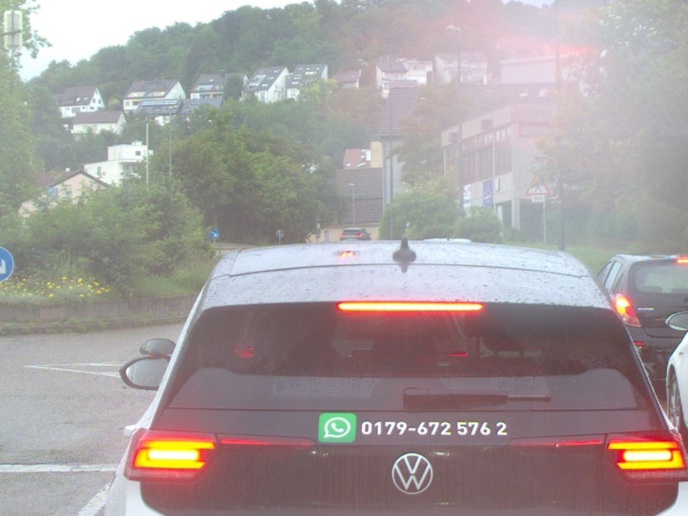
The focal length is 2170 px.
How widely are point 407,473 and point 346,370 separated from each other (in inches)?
12.7

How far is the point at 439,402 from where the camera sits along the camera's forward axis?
229 inches

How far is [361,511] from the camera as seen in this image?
577cm

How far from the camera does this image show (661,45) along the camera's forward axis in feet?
189

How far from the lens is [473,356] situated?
18.9 feet

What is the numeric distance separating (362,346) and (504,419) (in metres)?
0.43

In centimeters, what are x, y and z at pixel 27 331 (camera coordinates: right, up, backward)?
(-505, -117, -3473)

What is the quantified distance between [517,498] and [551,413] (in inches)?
9.7

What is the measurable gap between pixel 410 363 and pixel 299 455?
0.38m

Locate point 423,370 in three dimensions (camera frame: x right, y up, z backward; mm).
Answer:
(210, -297, -5759)

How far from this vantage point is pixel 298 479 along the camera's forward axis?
579 centimetres

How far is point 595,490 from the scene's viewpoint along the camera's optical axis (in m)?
5.77

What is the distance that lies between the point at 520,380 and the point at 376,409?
393 mm

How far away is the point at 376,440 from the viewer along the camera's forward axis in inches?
228

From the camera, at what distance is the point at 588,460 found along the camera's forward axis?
5.84 metres

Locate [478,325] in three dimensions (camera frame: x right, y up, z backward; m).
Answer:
(0.37, -0.18, -5.95)

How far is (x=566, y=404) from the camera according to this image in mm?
5778

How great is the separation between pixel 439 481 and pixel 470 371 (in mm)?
302
